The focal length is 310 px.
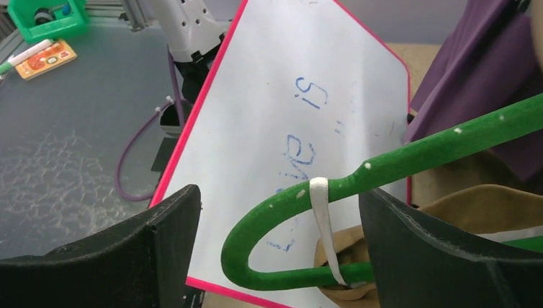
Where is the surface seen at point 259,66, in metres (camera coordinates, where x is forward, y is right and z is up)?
(0.330, -0.012, 0.092)

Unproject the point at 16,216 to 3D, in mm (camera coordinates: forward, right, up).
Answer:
(460, -368, -91)

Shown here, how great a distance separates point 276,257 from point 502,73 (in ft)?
0.821

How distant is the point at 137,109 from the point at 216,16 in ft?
0.980

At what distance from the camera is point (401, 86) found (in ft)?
1.624

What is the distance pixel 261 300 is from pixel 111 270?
8.00 inches

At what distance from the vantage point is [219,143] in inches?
10.81

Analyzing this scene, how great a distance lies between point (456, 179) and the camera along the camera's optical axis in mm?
442

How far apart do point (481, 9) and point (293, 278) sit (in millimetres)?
281

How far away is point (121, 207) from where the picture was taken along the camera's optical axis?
456mm

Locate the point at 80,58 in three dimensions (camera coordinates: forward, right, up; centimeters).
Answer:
(66.6, -40.0, 20.1)

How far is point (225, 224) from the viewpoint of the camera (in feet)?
0.833

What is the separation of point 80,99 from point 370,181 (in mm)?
630

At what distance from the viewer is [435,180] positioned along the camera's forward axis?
44.5 centimetres

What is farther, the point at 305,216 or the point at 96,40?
the point at 96,40

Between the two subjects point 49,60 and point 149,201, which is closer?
point 149,201

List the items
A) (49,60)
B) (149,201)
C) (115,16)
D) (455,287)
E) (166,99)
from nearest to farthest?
(455,287)
(149,201)
(166,99)
(49,60)
(115,16)

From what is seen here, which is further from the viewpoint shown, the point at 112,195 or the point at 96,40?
the point at 96,40

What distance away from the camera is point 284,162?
30.9 cm

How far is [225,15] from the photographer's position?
712mm

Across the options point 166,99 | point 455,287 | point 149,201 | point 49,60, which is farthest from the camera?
point 49,60

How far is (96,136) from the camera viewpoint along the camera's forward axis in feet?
1.765

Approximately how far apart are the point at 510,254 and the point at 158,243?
92 millimetres
